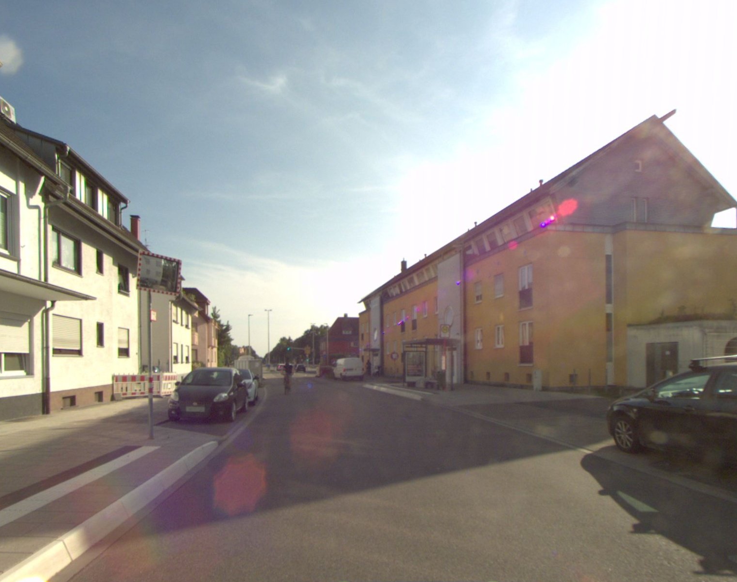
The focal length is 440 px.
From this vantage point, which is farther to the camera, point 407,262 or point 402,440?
point 407,262

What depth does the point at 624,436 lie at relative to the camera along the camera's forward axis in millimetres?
7107

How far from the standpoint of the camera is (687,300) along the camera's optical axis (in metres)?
21.8

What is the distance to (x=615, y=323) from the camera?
21611mm

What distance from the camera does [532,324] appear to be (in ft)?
74.2

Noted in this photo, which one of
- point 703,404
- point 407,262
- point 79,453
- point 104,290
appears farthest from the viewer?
point 407,262

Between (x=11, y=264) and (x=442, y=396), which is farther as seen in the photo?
(x=442, y=396)

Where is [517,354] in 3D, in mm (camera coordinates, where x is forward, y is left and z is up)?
(23002, -7640, -3382)

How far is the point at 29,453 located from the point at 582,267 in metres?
21.7

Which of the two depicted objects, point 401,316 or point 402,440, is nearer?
point 402,440

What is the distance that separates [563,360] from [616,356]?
2.80 m

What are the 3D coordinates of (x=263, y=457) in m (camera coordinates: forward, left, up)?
(7.50, 1.88, -3.00)

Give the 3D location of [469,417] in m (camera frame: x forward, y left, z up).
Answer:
(12.72, -2.95, -3.72)

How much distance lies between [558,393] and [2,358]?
19.3m

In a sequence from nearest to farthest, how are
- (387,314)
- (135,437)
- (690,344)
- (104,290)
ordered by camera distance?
1. (135,437)
2. (104,290)
3. (690,344)
4. (387,314)

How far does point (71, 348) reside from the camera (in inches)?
557

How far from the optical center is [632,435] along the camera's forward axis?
7.02m

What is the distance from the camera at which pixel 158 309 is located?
27.0 meters

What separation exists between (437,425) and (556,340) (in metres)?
12.0

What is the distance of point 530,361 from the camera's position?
21.9 meters

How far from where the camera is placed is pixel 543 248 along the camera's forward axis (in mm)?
21589

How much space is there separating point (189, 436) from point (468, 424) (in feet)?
22.5

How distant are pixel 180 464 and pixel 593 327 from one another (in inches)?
788
